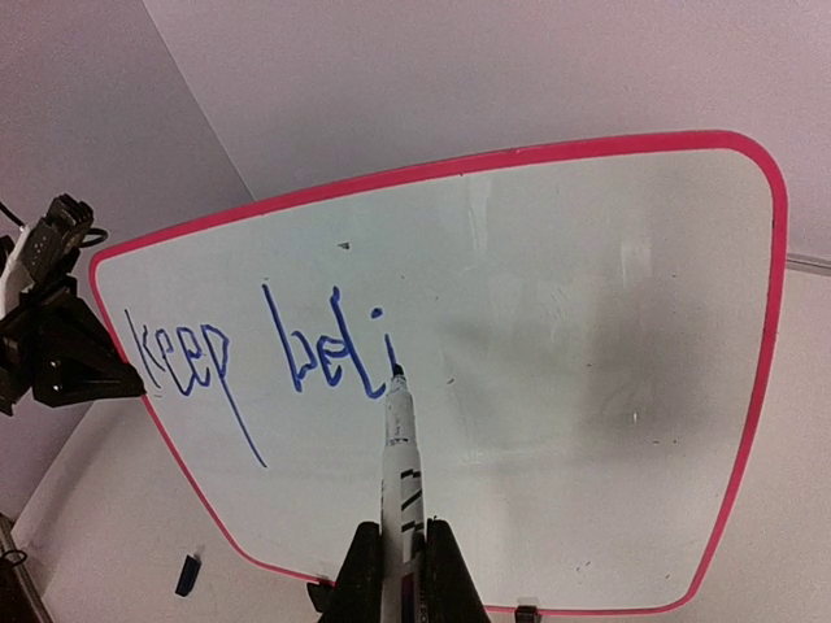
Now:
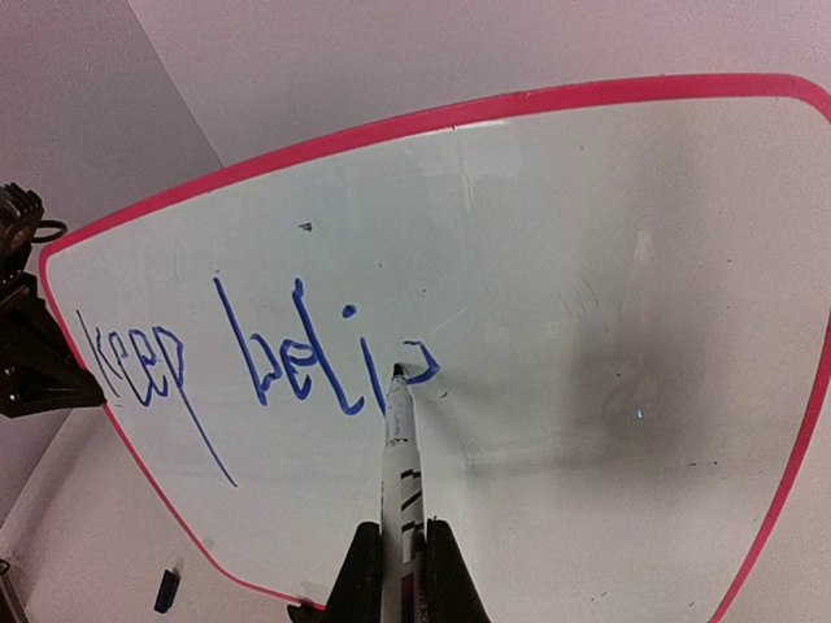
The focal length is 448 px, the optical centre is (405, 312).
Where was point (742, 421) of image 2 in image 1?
[697, 407]
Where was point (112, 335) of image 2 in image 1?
[159, 332]
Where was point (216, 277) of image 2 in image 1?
[264, 283]
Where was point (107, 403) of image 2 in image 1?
[146, 393]
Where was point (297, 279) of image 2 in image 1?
[335, 287]
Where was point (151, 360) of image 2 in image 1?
[196, 354]
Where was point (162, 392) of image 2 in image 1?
[204, 382]
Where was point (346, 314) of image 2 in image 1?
[374, 315]
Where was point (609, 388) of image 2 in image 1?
[584, 378]
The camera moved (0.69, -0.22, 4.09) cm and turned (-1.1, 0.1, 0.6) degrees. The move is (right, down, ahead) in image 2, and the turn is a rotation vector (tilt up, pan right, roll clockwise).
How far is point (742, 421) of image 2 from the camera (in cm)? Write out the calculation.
In image 1: (697, 407)
Lens distortion: too large to triangulate
Estimated depth ≈ 13.5 cm
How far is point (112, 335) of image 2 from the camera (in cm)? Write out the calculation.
In image 1: (159, 332)
Lens distortion: too large to triangulate
Estimated depth ≈ 20.8 cm
